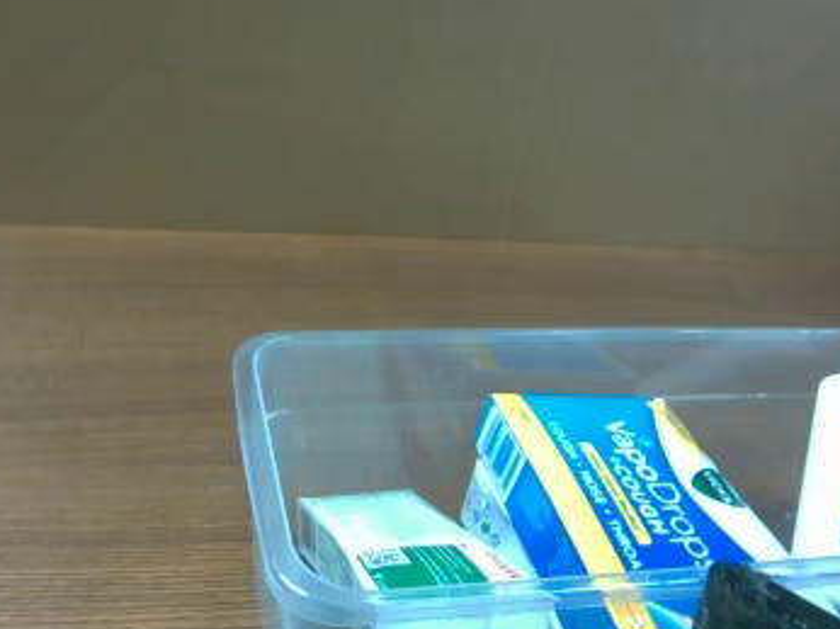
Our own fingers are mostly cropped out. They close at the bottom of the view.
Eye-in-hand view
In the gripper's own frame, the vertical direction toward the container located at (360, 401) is down.
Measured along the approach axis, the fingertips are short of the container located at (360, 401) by 19.7 centimetres.
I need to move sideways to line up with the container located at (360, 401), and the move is 1.5 centimetres to the right.
